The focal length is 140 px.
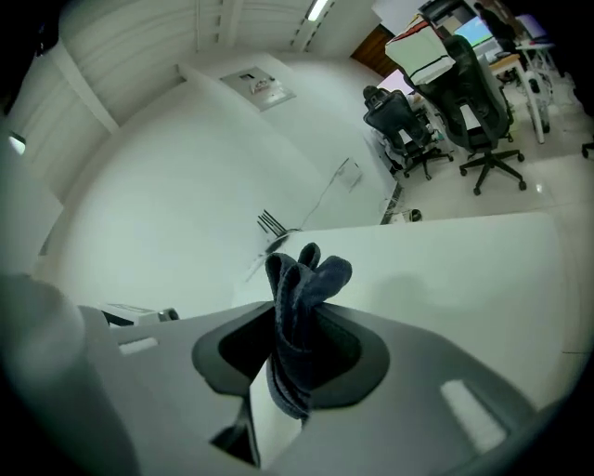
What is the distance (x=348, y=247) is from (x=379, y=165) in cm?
150.9

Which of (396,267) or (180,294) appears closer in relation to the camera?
(396,267)

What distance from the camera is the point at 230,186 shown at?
1004 mm

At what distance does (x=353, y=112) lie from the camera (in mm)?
1378

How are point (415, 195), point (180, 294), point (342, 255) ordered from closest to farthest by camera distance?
point (342, 255)
point (180, 294)
point (415, 195)

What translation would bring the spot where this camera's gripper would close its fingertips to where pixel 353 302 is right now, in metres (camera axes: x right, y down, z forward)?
(0.109, 0.069, 0.117)

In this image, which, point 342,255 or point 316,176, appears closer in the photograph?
point 342,255

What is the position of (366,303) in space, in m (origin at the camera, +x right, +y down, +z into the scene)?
(0.116, 0.114, 0.201)

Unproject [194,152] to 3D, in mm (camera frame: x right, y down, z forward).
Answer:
(-815, -653, 896)

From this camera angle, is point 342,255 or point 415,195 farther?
point 415,195

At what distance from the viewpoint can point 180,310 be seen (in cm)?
80.4

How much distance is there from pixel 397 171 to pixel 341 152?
125.2 cm

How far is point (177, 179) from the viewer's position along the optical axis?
851mm

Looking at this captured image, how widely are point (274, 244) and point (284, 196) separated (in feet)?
1.614

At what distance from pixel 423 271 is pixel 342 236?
25.9 cm

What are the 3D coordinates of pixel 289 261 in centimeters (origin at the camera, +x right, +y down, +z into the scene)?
(-0.5, 2.1, 10.2)

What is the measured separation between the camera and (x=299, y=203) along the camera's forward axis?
1.140 meters

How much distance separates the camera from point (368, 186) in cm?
123.6

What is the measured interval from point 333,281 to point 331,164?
120.9 cm

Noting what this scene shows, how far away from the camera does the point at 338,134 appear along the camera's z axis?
3.784 feet

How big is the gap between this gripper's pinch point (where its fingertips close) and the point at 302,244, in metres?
0.513

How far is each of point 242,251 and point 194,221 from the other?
0.425 m

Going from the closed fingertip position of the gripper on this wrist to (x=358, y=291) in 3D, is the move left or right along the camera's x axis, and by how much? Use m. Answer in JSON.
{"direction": "right", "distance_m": 0.122}

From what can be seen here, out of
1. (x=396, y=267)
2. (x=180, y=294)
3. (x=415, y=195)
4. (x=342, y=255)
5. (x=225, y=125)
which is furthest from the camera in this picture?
(x=415, y=195)

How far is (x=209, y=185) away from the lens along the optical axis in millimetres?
944

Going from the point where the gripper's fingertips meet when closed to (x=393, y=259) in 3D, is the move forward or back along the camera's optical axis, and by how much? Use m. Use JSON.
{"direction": "forward", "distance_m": 0.108}

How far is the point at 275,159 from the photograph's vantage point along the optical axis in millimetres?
1125
